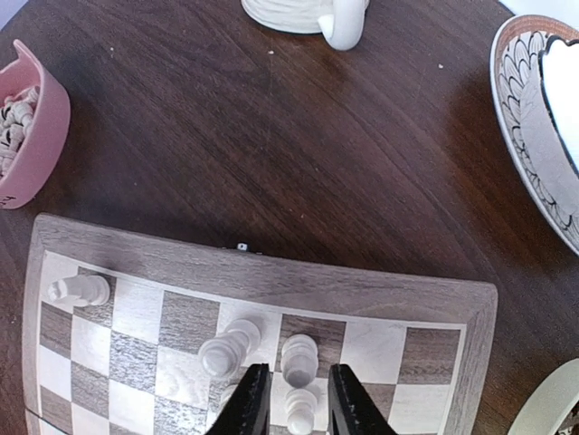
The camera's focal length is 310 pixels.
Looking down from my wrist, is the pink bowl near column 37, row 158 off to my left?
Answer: Yes.
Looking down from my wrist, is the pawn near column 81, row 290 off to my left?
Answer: Yes.
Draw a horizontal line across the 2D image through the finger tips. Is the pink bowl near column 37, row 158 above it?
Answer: Yes.
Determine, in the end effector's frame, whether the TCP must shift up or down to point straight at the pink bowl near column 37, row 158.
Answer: You'd move up.
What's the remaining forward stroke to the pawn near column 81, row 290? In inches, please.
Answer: Roughly 1.3 in.
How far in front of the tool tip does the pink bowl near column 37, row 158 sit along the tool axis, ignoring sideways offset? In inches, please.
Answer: 4.2 in more.
